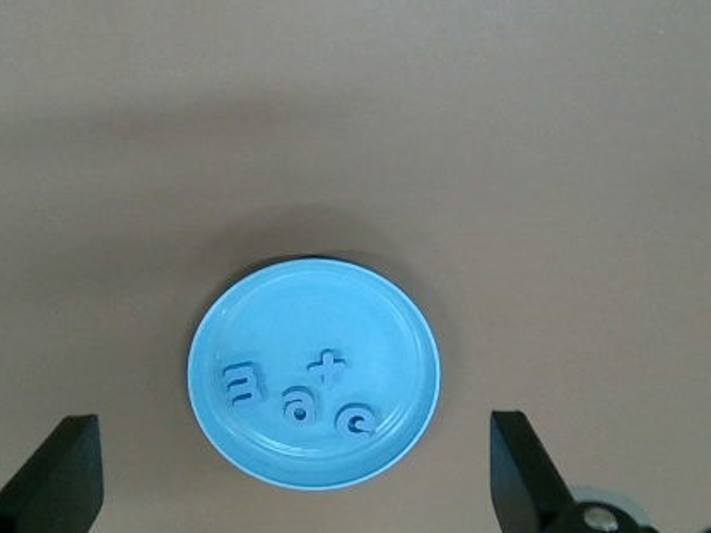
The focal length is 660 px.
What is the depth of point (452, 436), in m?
0.555
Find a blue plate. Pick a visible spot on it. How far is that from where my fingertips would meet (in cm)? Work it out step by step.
Where the fingertips would meet: pixel (295, 424), depth ≈ 16.4 cm
Blue plate: pixel (313, 368), depth ≈ 53.0 cm
Forward = object depth − fingertip depth = 53.0 − 16.4 = 36.6 cm
Right of the fingertips ≈ -0.9 cm
Down from the fingertips ≈ 8.8 cm
Distance = √(forward² + right² + down²) = √(36.6² + (-0.9)² + 8.8²) = 37.7 cm
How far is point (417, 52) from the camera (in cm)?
49.0
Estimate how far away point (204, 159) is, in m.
0.503
